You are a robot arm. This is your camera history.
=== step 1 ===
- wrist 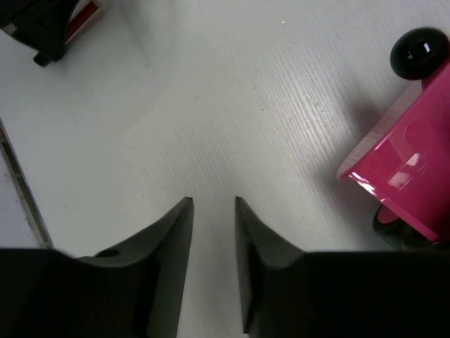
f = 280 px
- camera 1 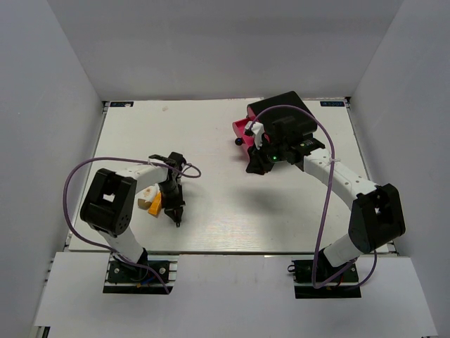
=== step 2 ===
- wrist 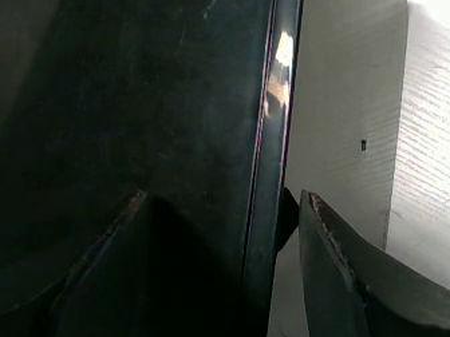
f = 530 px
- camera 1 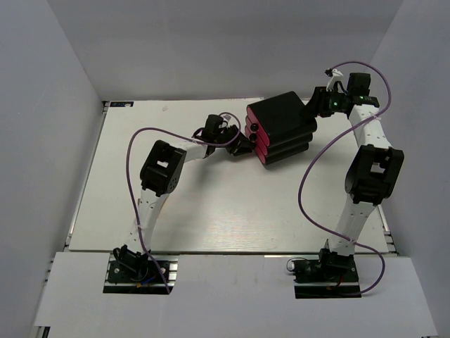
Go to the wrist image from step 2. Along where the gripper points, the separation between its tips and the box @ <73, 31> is 5.5 centimetres.
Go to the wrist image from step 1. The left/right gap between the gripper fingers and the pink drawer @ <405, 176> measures 12.3 centimetres right.
